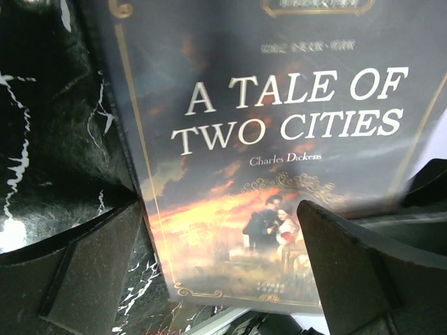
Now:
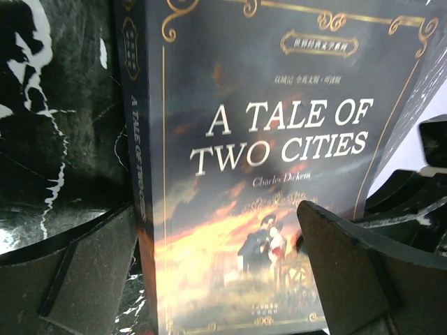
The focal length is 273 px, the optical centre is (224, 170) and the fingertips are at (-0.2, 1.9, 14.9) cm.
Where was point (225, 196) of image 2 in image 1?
[219, 175]
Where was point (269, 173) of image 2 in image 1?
[268, 152]
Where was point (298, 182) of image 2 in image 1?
[306, 163]
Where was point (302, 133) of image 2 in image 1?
[305, 109]
